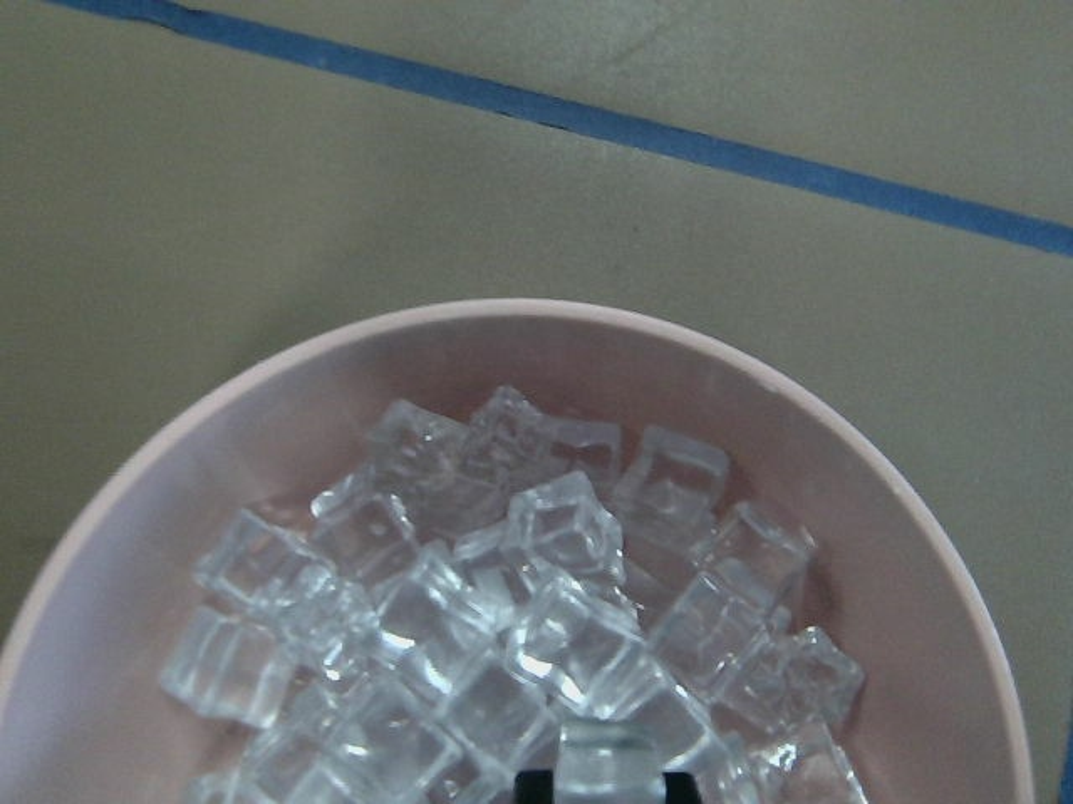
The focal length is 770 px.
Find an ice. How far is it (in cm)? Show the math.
Pixel: (609, 761)
Endpoints: (557, 761), (659, 761)
Size in pixels = 659 - 557 = 102 px
Real size ≈ 1.9 cm
Depth = focal length × real size / size in pixels = 770 × 1.9 / 102 = 14.3 cm
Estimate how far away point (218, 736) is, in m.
0.199
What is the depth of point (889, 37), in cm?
26.5
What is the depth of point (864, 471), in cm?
15.6
